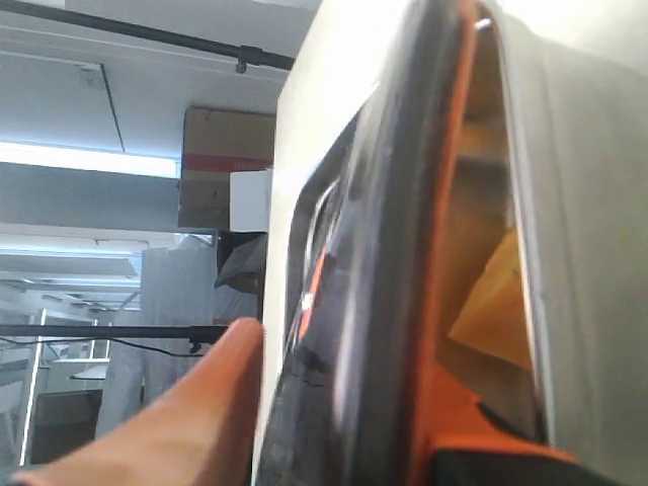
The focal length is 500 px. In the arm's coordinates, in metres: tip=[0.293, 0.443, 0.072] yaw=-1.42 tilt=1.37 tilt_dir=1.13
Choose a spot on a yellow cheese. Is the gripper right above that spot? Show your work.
Yellow cheese: at (496, 304)
Spot straight below the gripper: (627, 357)
Offset right in the picture: about 0.000 m
Offset up in the picture: about 0.013 m
Picture right, in the arm's axes = (cos(yaw), sin(yaw)) = (cos(-1.42), sin(-1.42)) = (0.150, -0.989)
Picture up, in the arm's axes = (-sin(yaw), cos(yaw)) = (0.989, 0.150)
Move = offset right * picture right + offset up * picture up = 0.000 * (0.150, -0.989) + 0.013 * (0.989, 0.150) = (0.013, 0.002) m
Target = tip + move = (0.293, 0.443) + (0.013, 0.002) = (0.306, 0.445) m
Length of the move = sqrt(0.013^2 + 0.002^2) = 0.013 m
Lined up (within 0.02 m)? 0.013 < 0.02, so yes
